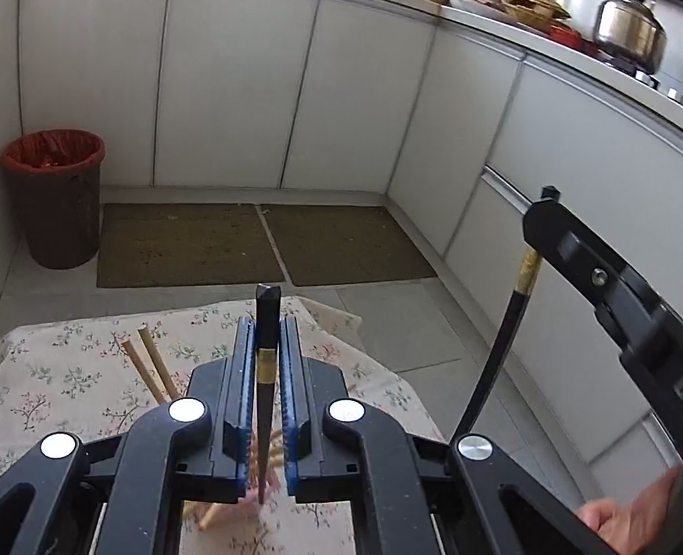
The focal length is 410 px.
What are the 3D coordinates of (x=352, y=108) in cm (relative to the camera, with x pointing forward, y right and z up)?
(120.3, 4.7, 51.5)

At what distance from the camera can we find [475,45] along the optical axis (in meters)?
0.983

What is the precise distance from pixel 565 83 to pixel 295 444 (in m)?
0.971

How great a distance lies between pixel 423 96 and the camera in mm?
1224

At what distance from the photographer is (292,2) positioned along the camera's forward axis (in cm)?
91.1

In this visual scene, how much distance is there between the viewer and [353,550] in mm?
393

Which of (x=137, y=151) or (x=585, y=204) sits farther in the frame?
(x=137, y=151)

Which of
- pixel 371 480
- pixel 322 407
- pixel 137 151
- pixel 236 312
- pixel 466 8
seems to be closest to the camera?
pixel 371 480

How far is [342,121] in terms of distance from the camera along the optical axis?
1.222 metres

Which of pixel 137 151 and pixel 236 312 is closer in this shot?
pixel 236 312

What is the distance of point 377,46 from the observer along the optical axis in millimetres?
1086

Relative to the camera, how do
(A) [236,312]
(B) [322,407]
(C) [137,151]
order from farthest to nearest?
(C) [137,151], (A) [236,312], (B) [322,407]

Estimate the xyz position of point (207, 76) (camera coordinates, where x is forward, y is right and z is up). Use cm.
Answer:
(96.5, -34.6, 53.6)

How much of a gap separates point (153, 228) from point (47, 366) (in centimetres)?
74.8

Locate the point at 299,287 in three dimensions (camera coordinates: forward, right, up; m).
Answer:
(1.110, -0.111, -0.026)

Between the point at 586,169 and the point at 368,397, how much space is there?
65.0cm

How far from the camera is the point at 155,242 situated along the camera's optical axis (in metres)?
1.068

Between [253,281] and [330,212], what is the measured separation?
485 mm

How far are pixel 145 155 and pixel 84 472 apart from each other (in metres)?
1.178

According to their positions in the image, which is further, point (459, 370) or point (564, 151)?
point (459, 370)

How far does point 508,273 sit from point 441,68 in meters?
0.642

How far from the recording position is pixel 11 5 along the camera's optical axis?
57.3 centimetres

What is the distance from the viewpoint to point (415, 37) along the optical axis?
1108 millimetres
